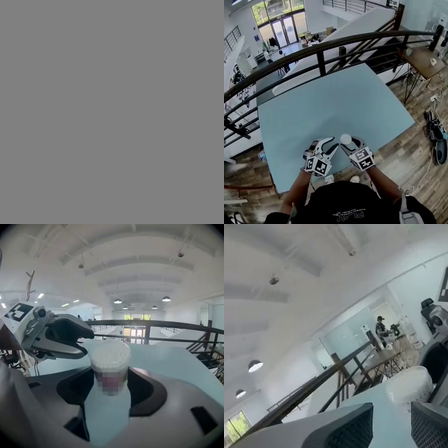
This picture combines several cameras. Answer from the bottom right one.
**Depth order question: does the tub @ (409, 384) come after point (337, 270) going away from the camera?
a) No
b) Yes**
a

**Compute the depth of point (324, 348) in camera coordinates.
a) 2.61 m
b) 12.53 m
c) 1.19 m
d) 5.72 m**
d

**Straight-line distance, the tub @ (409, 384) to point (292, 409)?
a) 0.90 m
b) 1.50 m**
a

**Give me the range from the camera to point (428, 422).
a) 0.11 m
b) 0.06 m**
b

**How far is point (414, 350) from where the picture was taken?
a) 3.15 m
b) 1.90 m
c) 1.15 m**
a

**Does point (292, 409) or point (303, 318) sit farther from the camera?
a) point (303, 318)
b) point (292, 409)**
a

